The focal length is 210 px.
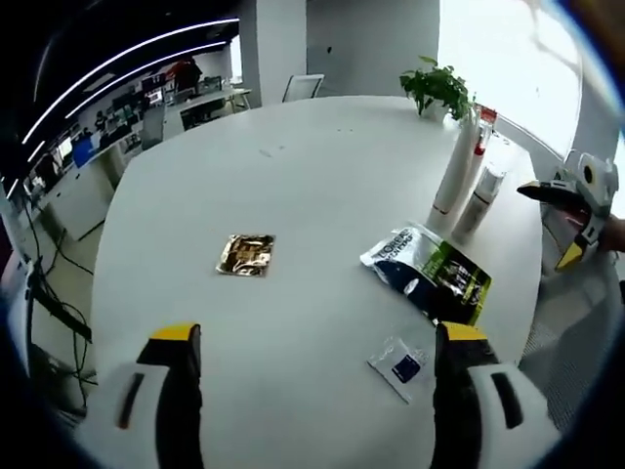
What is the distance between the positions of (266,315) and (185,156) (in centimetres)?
53.8

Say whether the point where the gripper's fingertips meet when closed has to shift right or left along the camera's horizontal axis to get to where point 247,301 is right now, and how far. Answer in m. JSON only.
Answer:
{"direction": "left", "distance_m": 0.071}

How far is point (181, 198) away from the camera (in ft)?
1.105

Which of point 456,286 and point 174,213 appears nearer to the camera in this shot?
point 456,286

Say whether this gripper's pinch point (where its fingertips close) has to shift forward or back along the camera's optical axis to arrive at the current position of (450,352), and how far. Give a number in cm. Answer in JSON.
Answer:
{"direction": "back", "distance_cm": 6.1}

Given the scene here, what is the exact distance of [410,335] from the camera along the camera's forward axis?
0.171 m

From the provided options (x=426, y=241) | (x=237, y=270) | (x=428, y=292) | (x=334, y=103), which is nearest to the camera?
(x=428, y=292)

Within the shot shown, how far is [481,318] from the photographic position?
170mm

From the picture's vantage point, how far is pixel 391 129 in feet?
1.933

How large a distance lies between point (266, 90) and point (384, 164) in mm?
2588

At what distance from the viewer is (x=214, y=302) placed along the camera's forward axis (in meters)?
0.200

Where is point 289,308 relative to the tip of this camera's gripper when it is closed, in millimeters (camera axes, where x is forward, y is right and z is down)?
(74, -25, 26)

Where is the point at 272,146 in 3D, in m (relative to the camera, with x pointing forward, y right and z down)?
(0.473, -0.108, -0.217)

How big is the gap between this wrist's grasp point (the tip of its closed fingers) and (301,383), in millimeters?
85

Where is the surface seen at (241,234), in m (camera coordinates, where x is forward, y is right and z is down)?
(0.270, -0.102, 0.001)

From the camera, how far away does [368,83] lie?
227.2 centimetres

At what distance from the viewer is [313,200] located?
31.6 cm

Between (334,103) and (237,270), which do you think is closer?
(237,270)

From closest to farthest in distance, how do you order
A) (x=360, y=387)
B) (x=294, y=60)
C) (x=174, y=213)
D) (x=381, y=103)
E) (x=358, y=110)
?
(x=360, y=387)
(x=174, y=213)
(x=358, y=110)
(x=381, y=103)
(x=294, y=60)

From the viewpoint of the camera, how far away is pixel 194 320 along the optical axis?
0.182 m

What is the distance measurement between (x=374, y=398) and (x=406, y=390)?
31 millimetres

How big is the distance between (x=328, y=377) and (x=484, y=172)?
0.925 ft

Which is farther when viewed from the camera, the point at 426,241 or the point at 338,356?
the point at 426,241

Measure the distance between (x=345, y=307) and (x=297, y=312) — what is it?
0.049m

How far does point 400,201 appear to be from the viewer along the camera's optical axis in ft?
1.034

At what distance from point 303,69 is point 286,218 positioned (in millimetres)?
3052

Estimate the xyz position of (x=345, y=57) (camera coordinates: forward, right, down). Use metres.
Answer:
(2.207, 0.429, -2.620)
